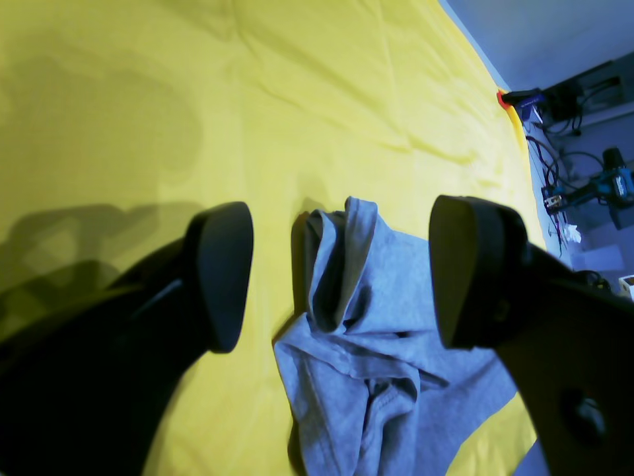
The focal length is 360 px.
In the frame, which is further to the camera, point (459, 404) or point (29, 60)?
point (459, 404)

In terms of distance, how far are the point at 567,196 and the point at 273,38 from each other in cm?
116.7

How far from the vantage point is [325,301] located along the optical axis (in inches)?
8.69

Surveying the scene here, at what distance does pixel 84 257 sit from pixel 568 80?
45.11 inches

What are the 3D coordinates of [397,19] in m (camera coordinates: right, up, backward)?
(0.105, 0.282, -0.457)

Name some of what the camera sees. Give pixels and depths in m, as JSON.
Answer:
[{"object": "blue drill", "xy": [613, 181], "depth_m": 1.013}]

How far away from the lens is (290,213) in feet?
0.786

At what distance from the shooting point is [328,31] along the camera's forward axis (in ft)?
1.066

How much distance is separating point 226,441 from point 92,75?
18.1 centimetres

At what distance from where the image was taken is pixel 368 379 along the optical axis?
0.226 m

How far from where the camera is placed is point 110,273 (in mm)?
158

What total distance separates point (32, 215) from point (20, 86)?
0.175 ft

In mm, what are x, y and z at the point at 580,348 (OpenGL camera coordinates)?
(47, -20, -60)

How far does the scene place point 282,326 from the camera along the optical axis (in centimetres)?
21.3

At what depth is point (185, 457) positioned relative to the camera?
0.160 metres

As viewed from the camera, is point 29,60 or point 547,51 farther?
point 547,51

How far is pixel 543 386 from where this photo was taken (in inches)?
2.68

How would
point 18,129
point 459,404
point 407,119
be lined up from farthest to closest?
point 407,119
point 459,404
point 18,129
